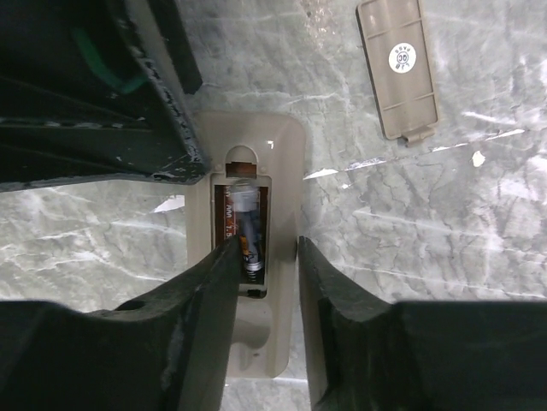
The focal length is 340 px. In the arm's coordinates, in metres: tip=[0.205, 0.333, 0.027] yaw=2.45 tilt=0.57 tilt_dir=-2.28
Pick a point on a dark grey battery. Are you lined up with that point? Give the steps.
Dark grey battery: pixel (244, 196)
Where the gripper would land: (267, 245)
Error right in the image ≈ -0.008 m
Error up in the image ≈ 0.026 m
Image right, in the arm's axes = (cos(yaw), sin(yaw)) = (cos(2.45), sin(2.45)) = (-0.770, 0.638)
Image up, in the arm's axes = (-sin(yaw), cos(yaw)) = (-0.638, -0.770)
Move = error right * image right + error up * image up = -0.008 * (-0.770, 0.638) + 0.026 * (-0.638, -0.770) = (-0.010, -0.025) m
Goal = tip + move = (0.205, 0.333) + (-0.010, -0.025) = (0.195, 0.308) m
Distance to move = sqrt((-0.010)^2 + (-0.025)^2) = 0.027 m
Lined up (within 0.02 m)? 0.027 >= 0.02, so no
